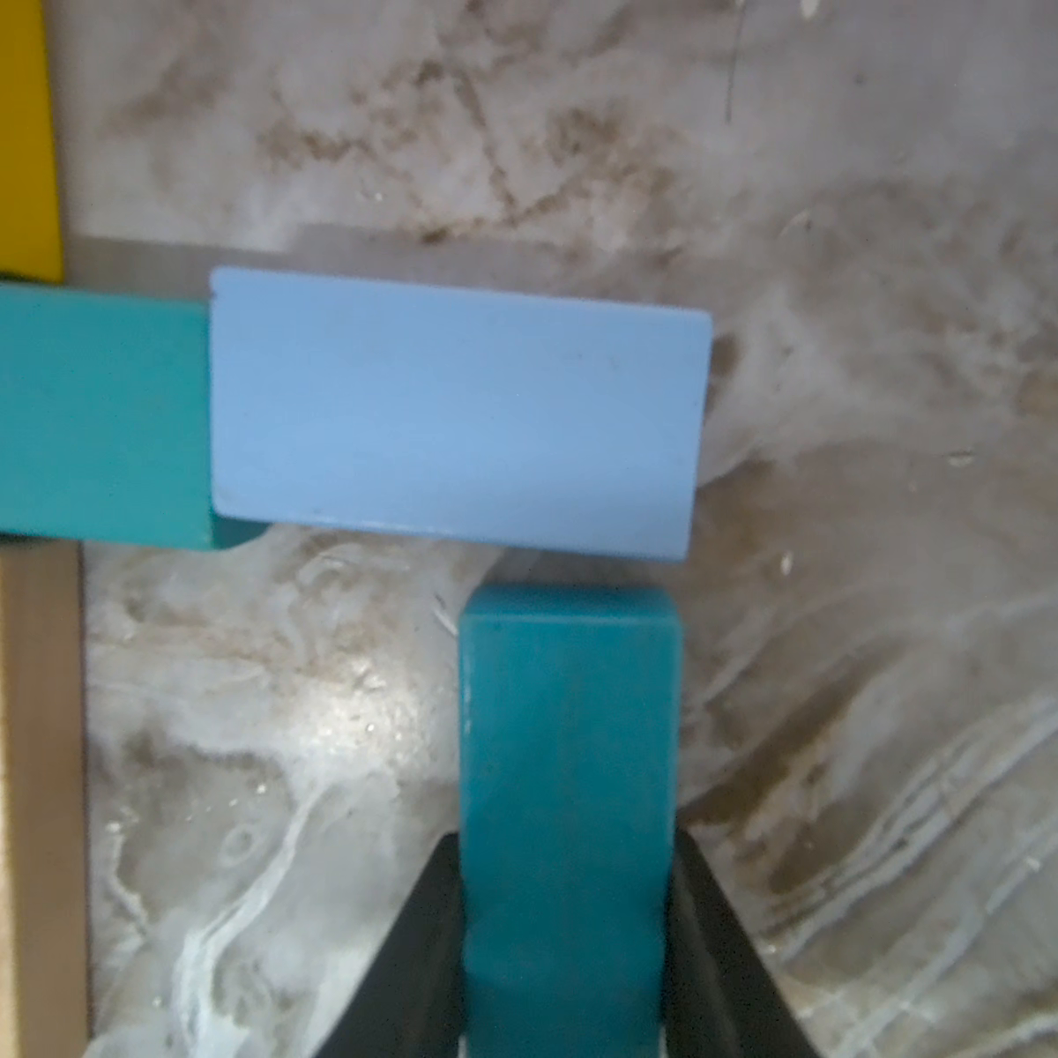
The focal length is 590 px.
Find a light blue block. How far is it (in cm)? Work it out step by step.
Position in the image: (487, 416)
Edges: (212, 392), (699, 436)
Size in the image = √((699 - 212)² + (436 - 392)²) = 489 px
Real size ≈ 5.9 cm
Distance from the camera = focal length · real size / size in the image = 590 · 5.9 / 489 = 7.1 cm
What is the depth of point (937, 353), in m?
0.083
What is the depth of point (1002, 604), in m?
0.088
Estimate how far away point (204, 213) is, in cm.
8.3
